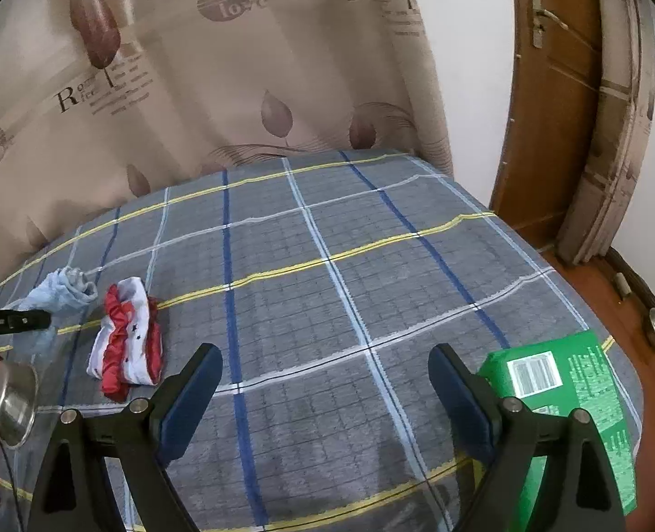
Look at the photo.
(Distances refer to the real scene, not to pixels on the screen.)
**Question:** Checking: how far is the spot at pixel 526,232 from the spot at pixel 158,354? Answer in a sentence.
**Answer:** Taking depth into account, the spot at pixel 526,232 and the spot at pixel 158,354 are 1.194 m apart.

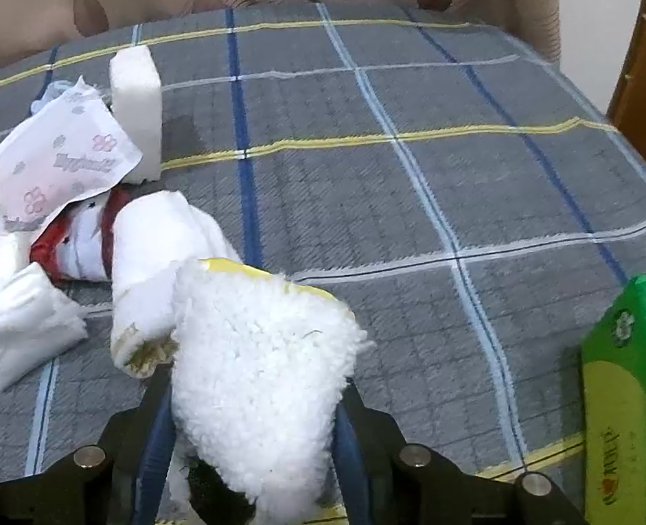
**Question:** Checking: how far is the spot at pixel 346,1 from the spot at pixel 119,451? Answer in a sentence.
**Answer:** Taking depth into account, the spot at pixel 346,1 and the spot at pixel 119,451 are 0.515 m apart.

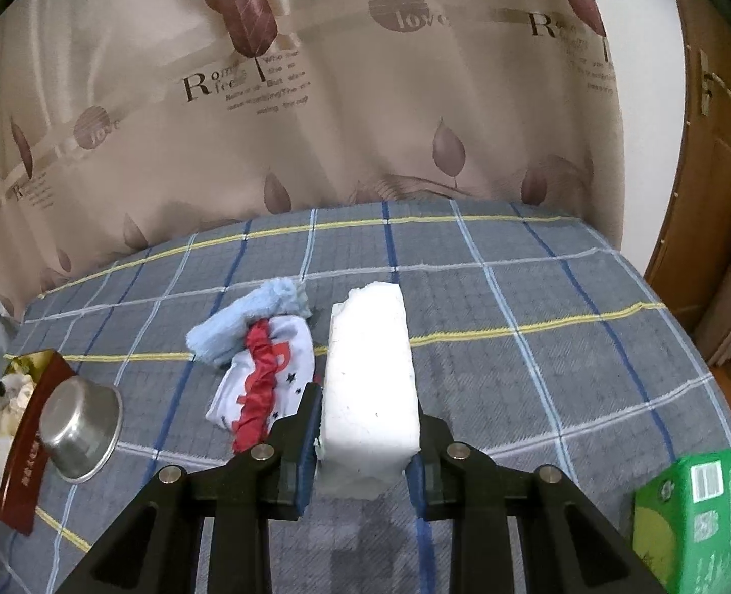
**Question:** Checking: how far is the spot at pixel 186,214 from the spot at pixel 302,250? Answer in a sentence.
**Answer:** Taking depth into account, the spot at pixel 186,214 and the spot at pixel 302,250 are 0.231 m apart.

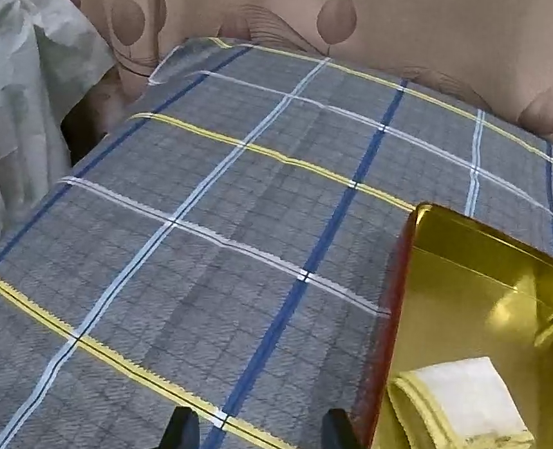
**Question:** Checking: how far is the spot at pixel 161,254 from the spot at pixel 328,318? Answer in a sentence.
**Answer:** Taking depth into account, the spot at pixel 161,254 and the spot at pixel 328,318 are 0.119 m apart.

